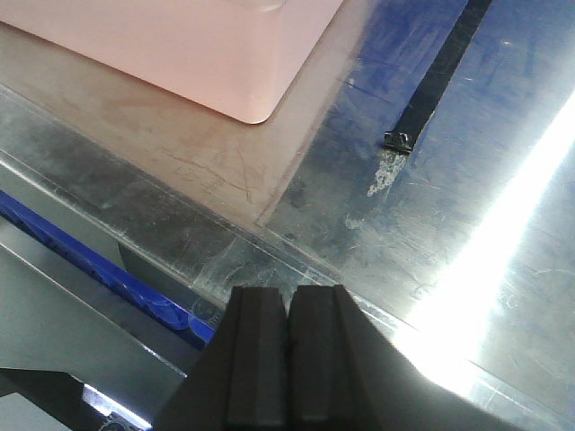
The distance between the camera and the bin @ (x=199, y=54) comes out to 234 mm.
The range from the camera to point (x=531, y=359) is 205 mm.
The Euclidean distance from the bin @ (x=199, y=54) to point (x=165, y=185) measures 72 mm.
